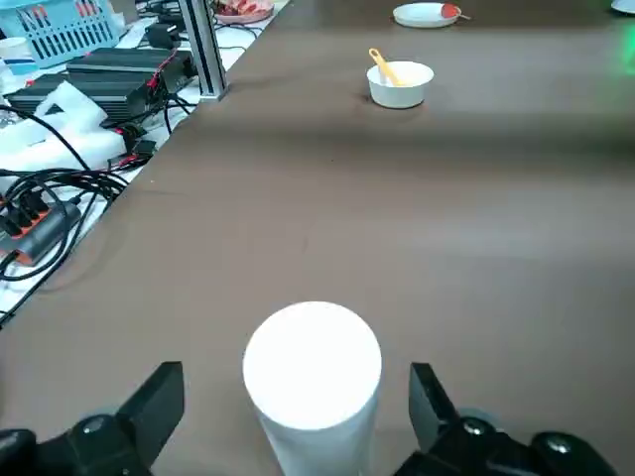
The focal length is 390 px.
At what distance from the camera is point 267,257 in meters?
0.45

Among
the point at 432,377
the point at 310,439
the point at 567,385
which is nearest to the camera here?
the point at 432,377

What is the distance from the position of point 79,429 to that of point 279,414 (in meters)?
0.07

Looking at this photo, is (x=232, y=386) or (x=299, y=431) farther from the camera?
(x=232, y=386)

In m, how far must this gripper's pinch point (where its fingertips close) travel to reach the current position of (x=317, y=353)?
0.01

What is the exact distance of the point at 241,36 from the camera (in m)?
1.07

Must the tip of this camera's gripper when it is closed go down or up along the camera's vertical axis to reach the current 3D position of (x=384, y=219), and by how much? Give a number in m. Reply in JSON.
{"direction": "up", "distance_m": 0.081}

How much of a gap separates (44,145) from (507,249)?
2.081 feet

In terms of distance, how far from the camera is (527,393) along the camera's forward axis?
319mm

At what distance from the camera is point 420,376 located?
0.13m

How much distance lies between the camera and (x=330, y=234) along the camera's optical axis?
0.47 m

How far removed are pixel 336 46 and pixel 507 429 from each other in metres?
0.92

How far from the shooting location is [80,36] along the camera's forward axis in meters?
1.00

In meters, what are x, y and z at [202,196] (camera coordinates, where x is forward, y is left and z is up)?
(0.546, 0.165, 0.066)

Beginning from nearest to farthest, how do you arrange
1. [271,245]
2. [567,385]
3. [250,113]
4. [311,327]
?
1. [311,327]
2. [567,385]
3. [271,245]
4. [250,113]

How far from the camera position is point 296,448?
16.0 centimetres

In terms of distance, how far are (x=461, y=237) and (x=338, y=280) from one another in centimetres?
15.9

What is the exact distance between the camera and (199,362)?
360mm

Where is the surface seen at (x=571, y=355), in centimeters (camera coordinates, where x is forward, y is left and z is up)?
(34.0, -22.5, -10.0)

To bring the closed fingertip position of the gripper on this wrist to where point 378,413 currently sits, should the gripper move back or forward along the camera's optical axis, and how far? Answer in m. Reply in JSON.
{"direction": "forward", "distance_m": 0.159}

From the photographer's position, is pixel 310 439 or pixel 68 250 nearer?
pixel 310 439

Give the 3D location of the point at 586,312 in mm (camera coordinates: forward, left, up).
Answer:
(370, -259, -67)

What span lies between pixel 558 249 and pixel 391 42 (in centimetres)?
73.4

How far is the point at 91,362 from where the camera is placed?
1.209 feet

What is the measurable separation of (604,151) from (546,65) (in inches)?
13.09

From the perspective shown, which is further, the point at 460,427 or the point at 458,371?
the point at 458,371

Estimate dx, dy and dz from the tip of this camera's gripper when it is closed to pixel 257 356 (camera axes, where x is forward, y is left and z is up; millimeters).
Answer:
(9, 18, 2)
